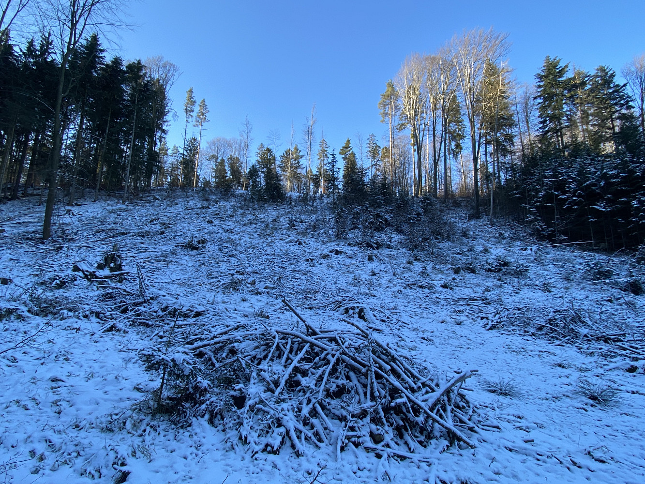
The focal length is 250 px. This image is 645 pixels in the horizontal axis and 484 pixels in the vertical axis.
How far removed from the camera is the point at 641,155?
1320cm

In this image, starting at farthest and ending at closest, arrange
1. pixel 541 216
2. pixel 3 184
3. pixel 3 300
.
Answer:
pixel 3 184
pixel 541 216
pixel 3 300

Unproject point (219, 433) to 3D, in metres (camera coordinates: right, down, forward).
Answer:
(-1.22, 2.28, 3.02)

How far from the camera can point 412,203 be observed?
2102cm

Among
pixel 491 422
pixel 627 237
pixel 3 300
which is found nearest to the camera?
pixel 491 422

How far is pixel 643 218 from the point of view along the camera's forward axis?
1237cm

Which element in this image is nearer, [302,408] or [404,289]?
[302,408]

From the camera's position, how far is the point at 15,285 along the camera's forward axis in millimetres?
6277

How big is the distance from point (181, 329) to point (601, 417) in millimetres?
7099

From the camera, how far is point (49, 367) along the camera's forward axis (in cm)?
376

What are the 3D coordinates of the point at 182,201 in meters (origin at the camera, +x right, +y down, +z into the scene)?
(-11.82, -3.41, 21.48)

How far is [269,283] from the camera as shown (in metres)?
9.13

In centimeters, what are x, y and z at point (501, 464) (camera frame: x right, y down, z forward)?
(195, 243, 277)

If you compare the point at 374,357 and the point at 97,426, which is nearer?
the point at 97,426

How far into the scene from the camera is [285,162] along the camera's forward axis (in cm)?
3691

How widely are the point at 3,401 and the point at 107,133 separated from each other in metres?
23.7

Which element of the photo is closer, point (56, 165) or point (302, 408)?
point (302, 408)

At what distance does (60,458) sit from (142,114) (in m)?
26.2

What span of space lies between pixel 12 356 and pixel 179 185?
90.5 ft

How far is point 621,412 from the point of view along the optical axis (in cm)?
375

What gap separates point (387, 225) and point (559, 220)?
1033 cm

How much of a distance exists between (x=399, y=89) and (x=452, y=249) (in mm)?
19558

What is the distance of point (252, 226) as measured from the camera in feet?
54.3
